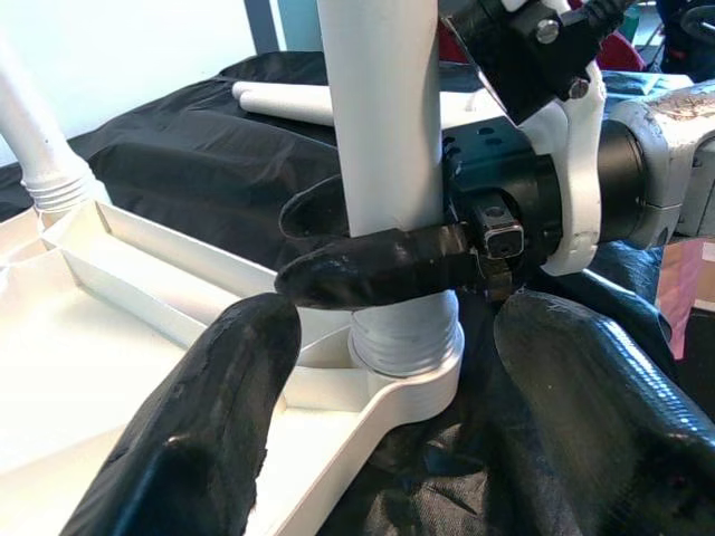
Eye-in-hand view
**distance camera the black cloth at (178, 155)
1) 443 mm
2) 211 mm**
1

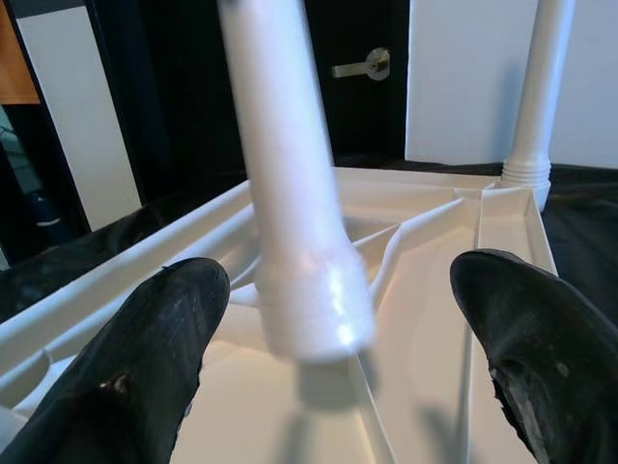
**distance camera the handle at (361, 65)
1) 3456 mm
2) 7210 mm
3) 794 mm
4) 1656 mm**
3

